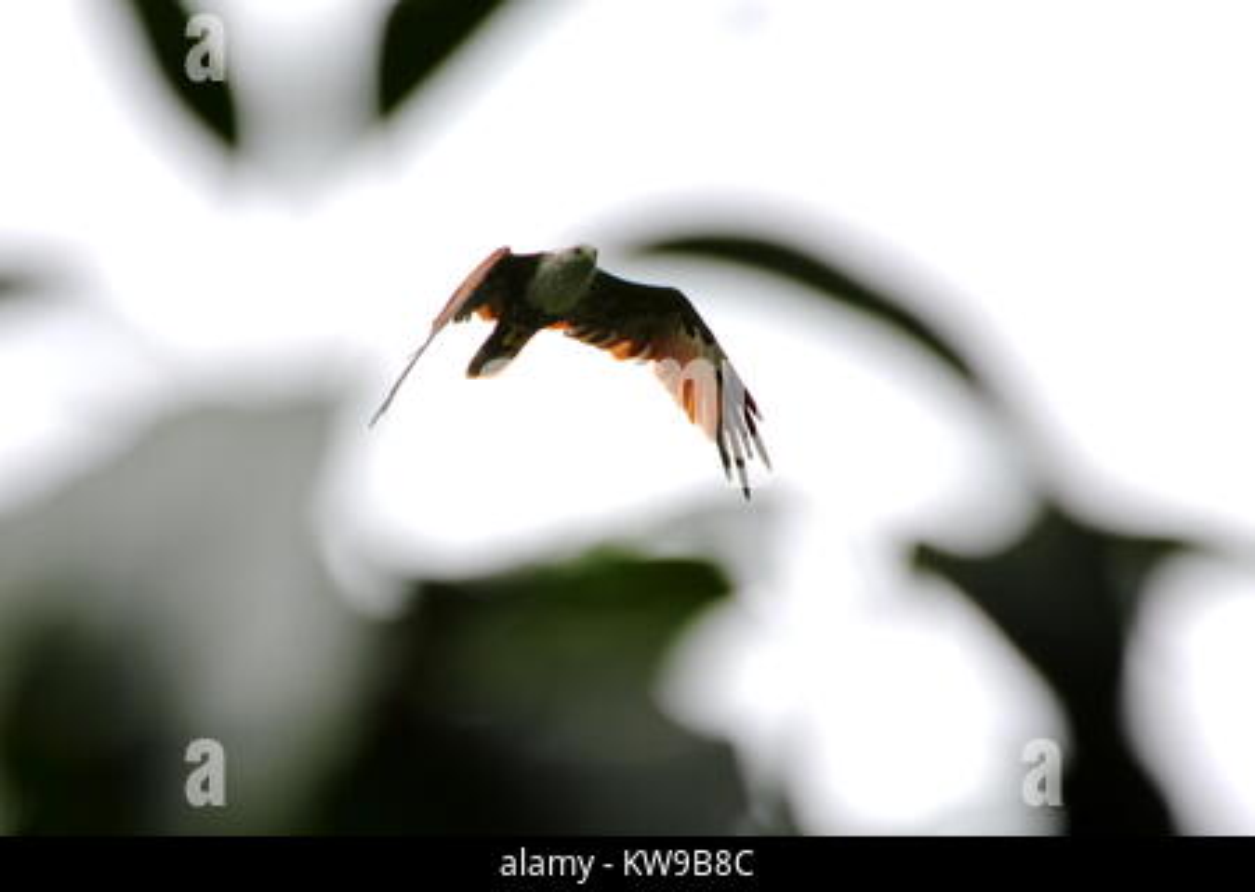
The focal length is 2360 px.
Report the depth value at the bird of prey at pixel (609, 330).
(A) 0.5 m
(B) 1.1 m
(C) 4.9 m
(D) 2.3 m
(C)
